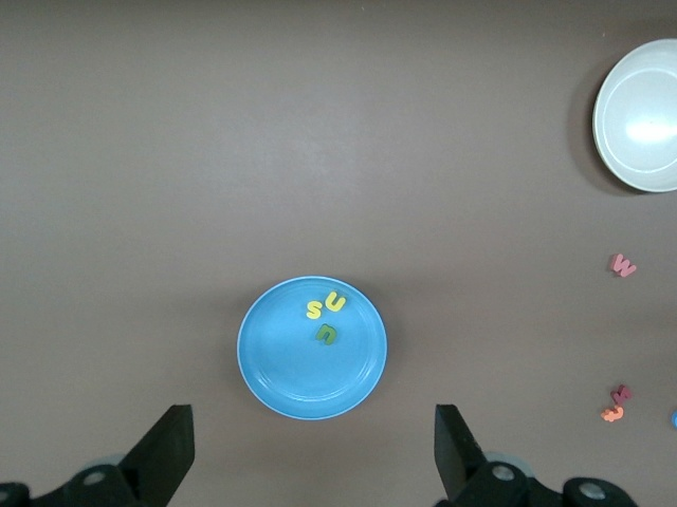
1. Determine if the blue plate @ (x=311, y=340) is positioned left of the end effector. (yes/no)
Yes.
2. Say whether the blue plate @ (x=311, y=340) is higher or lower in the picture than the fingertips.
Higher.
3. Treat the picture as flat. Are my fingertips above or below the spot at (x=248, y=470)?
Above.
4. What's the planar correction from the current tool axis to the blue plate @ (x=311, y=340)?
Left by 1.2 inches, down by 3.3 inches.
